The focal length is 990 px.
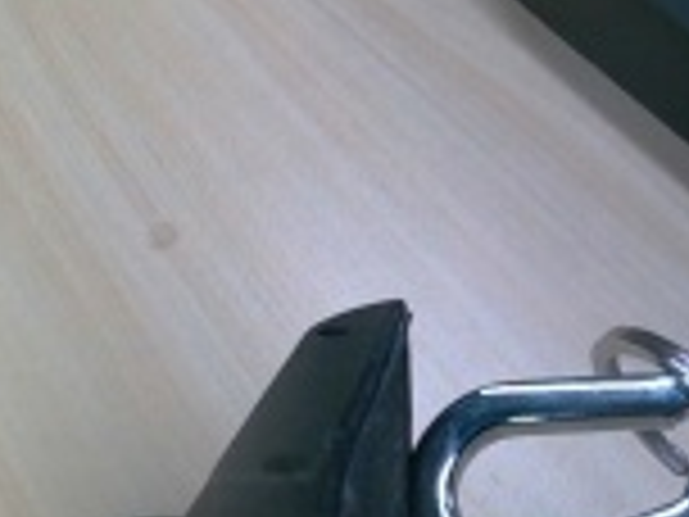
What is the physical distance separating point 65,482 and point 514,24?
129mm

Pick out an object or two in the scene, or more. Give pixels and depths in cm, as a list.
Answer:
- shiny metal clip (623, 473): 15.4 cm

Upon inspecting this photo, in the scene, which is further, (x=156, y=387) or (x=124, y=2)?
(x=124, y=2)

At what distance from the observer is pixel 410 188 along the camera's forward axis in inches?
7.79

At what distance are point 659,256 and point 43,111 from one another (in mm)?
136

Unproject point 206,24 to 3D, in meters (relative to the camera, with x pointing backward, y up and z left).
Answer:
(-0.238, 0.053, 0.030)

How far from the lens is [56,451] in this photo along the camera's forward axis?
7.09 inches

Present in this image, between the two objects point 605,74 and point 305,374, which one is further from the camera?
point 605,74

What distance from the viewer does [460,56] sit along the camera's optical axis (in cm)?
21.6

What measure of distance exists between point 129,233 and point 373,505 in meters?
0.13

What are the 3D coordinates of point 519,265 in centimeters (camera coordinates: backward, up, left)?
(-18.2, -0.1, -3.3)

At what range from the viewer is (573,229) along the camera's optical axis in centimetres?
18.4

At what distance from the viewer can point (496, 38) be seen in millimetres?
217

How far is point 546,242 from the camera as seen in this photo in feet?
0.60

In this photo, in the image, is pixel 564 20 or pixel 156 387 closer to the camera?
pixel 156 387

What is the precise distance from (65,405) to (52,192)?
0.05 m

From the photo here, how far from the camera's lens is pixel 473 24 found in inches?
8.69

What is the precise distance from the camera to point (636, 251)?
178 mm
